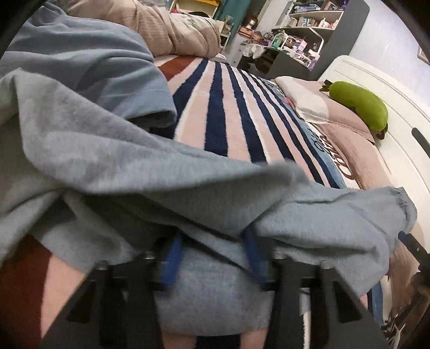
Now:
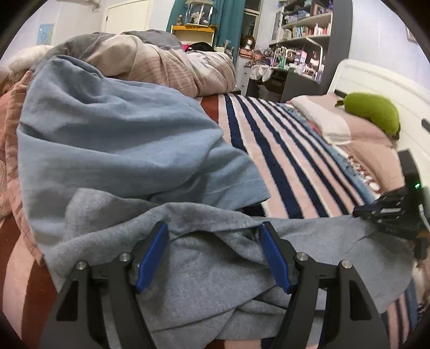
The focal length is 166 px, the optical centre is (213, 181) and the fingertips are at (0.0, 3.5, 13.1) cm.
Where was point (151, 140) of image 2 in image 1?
[68, 47]
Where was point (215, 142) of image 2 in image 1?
[127, 54]
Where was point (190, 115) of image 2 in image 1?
[114, 35]
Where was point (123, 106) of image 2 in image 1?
[60, 27]
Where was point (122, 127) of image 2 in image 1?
[51, 38]
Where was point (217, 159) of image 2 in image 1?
[118, 65]
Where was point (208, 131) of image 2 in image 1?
[128, 50]
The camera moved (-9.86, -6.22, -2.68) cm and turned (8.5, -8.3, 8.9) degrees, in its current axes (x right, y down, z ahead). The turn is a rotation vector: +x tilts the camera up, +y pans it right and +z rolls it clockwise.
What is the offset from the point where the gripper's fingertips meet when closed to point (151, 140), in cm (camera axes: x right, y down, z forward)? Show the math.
Match in image 1: (68, 47)
Lens distortion: too large to triangulate
Depth ≈ 13.8 cm
Right of the camera ≈ -5.5 cm
Down from the camera ≈ -3.7 cm
From the fingertips = (right, down, depth) - fingertips = (-5.5, -3.7, 13.8) - (0.0, 3.5, 13.1) = (-5.5, -7.2, 0.7) cm
Between the fingers? no
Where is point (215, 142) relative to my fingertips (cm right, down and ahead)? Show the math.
Match in image 1: (127, 54)
Lens distortion: too large to triangulate
Depth ≈ 18.3 cm
Right of the camera = (x - centre x) × depth / focal length = (215 - 213) × 18.3 / 166 = 0.2 cm
Down from the camera = (y - centre y) × depth / focal length = (142 - 181) × 18.3 / 166 = -4.3 cm
From the fingertips = (right, down, depth) - fingertips = (0.2, -4.3, 18.3) - (0.0, 3.5, 13.1) = (0.2, -7.8, 5.2) cm
Between the fingers? no
